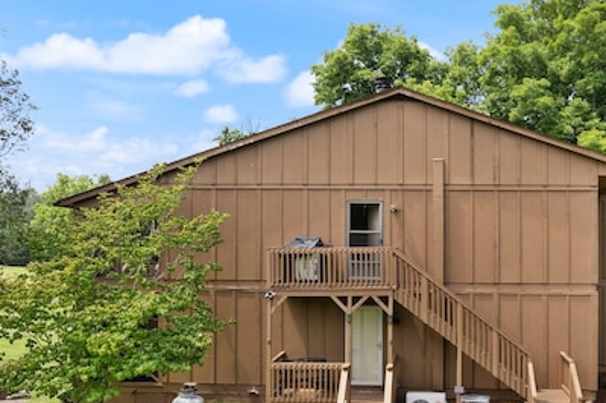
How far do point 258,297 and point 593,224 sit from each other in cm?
866

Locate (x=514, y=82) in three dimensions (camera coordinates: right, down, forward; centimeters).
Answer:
(1114, -624, 3272)

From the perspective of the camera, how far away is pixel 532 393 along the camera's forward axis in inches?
538

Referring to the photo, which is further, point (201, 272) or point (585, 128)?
point (585, 128)

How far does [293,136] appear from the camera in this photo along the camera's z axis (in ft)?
53.6

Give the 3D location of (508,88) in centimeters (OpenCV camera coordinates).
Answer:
(1087, -594, 3288)

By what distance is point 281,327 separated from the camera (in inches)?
631

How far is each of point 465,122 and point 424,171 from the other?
1612 mm

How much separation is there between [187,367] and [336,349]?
4.02 meters

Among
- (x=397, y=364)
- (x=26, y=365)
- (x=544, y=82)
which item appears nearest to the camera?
(x=26, y=365)

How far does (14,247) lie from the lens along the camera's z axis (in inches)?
599

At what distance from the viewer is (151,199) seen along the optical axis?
15535mm

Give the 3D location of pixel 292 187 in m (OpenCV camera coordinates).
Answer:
(-0.26, -0.34, 16.21)

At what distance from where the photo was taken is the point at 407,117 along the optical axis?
16034 millimetres

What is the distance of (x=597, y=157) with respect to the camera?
15191mm

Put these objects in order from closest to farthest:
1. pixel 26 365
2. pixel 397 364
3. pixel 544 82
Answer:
pixel 26 365
pixel 397 364
pixel 544 82

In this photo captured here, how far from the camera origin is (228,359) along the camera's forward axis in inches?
630

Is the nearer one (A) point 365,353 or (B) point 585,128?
(A) point 365,353

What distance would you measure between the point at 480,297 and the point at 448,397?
2658 mm

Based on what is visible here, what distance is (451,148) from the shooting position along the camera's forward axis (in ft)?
52.0

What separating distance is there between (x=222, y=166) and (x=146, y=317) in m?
4.58

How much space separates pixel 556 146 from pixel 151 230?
10664 millimetres

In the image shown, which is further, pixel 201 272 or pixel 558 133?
pixel 558 133
